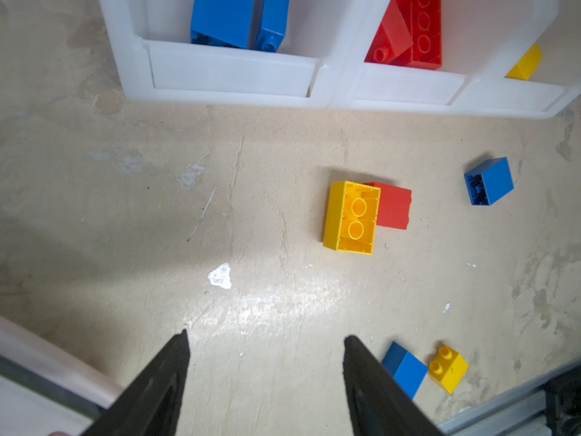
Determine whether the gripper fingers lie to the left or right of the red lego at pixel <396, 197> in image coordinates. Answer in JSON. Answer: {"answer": "left"}
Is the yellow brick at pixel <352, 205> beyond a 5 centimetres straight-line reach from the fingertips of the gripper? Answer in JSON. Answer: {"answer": true}
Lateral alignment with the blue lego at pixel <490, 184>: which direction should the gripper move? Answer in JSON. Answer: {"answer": "right"}
